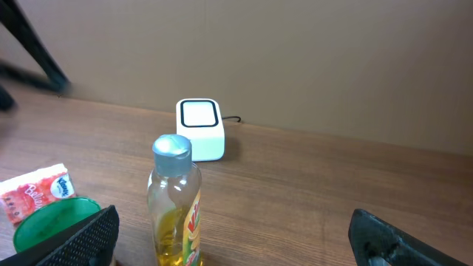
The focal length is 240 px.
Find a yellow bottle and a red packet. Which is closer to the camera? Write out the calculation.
Yellow bottle: at (174, 182), depth: about 19.6 cm
Red packet: at (40, 188), depth: about 29.6 cm
Comparison: 19.6 < 29.6
Answer: yellow bottle
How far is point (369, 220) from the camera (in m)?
0.082
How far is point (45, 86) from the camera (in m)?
0.179
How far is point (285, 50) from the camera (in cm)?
54.9
